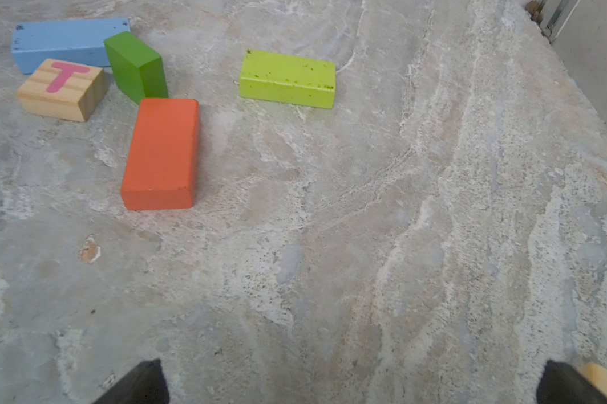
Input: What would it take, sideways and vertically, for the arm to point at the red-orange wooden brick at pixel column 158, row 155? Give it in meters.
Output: Move 0.092 m to the left and 0.006 m up to align with the red-orange wooden brick at pixel column 158, row 155.
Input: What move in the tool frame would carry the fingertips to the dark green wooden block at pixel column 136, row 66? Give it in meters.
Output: In gripper coordinates, the offset from the fingertips to the dark green wooden block at pixel column 136, row 66 is 0.112 m to the left, 0.039 m up and 0.147 m forward.
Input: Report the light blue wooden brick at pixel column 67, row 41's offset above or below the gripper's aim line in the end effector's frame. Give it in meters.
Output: For the arm to point straight at the light blue wooden brick at pixel column 67, row 41, its up/down shift in the gripper frame is 0.047 m up.
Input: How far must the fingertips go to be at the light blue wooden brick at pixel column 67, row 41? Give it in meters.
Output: About 0.248 m from the light blue wooden brick at pixel column 67, row 41.
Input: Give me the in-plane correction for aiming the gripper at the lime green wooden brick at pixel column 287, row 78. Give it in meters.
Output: Move 0.037 m to the left and 0.023 m up.
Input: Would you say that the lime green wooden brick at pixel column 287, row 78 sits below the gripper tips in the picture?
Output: No.
